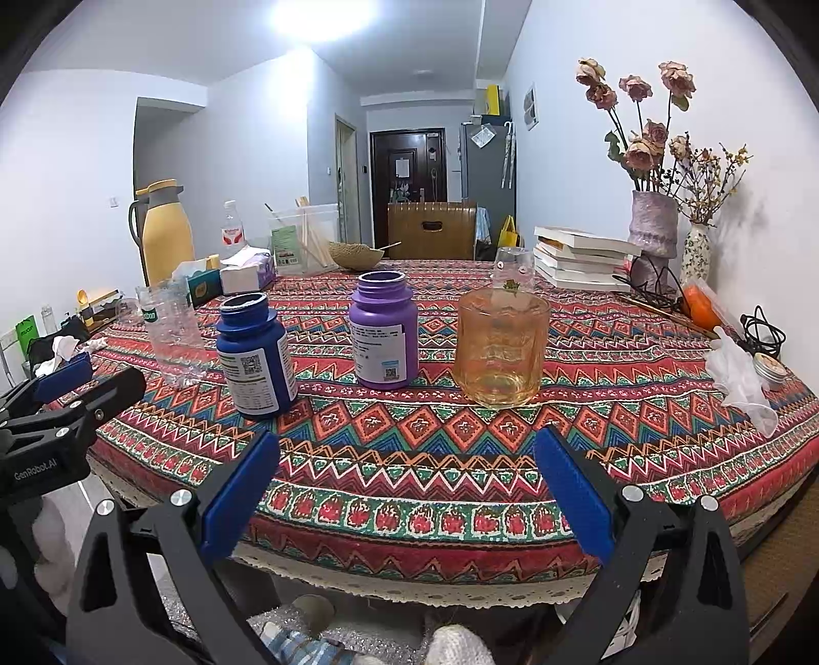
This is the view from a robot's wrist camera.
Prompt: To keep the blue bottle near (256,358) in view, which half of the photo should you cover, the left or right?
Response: right

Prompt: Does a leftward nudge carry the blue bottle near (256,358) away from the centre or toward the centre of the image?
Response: away from the centre

